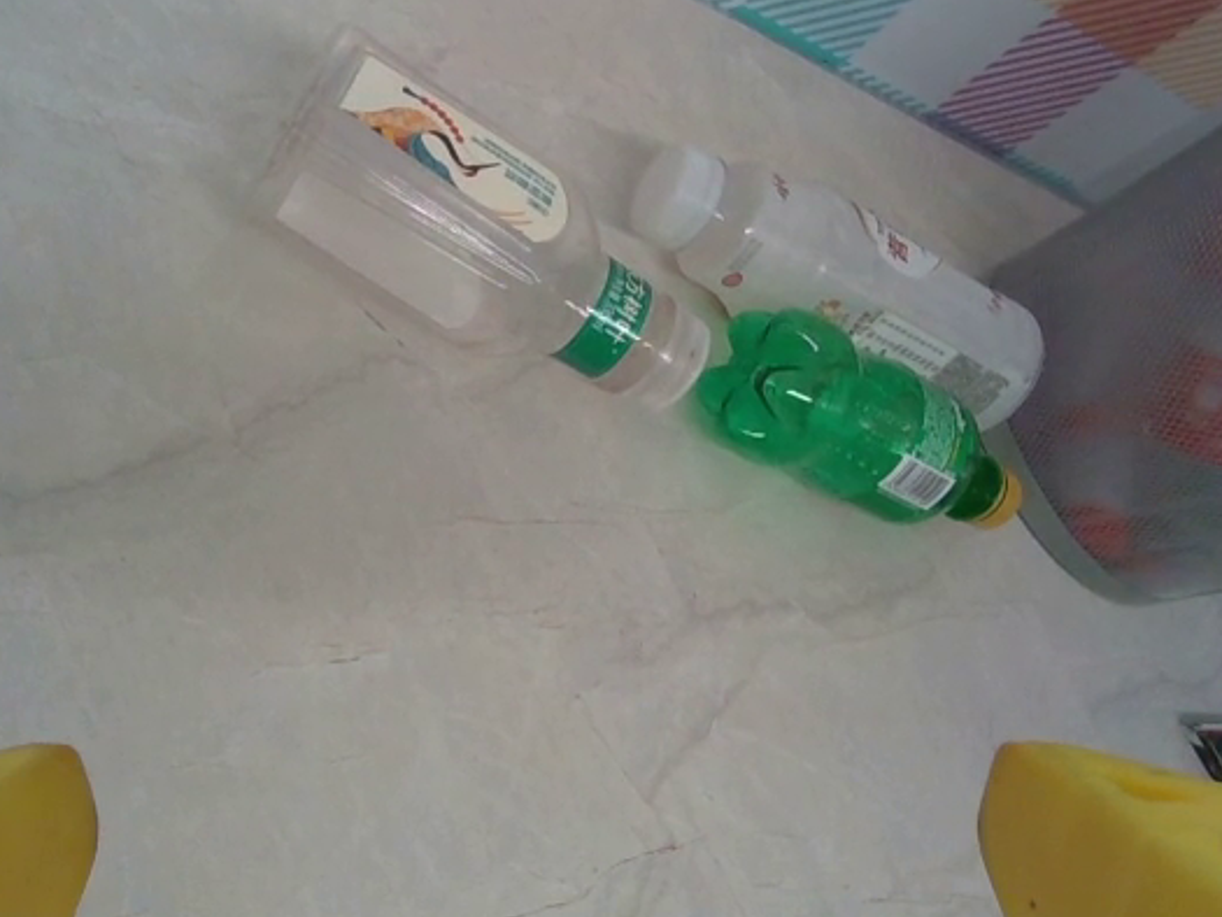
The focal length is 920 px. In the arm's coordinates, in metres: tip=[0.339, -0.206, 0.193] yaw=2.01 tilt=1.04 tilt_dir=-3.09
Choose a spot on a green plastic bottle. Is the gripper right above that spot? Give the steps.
Green plastic bottle: at (834, 413)
Where the gripper would land: (157, 869)
Error right in the image ≈ 0.204 m
Error up in the image ≈ 0.156 m
Image right, in the arm's axes = (cos(yaw), sin(yaw)) = (cos(2.01), sin(2.01)) = (-0.425, 0.905)
Image up, in the arm's axes = (-sin(yaw), cos(yaw)) = (-0.905, -0.425)
Move = error right × image right + error up × image up = 0.204 × (-0.425, 0.905) + 0.156 × (-0.905, -0.425) = (-0.228, 0.118) m
New position = tip + move = (0.339, -0.206) + (-0.228, 0.118) = (0.111, -0.088) m
Length of the move = √((-0.228)² + 0.118²) = 0.257 m
Lined up (within 0.02 m)? 0.257 ≥ 0.02, so no
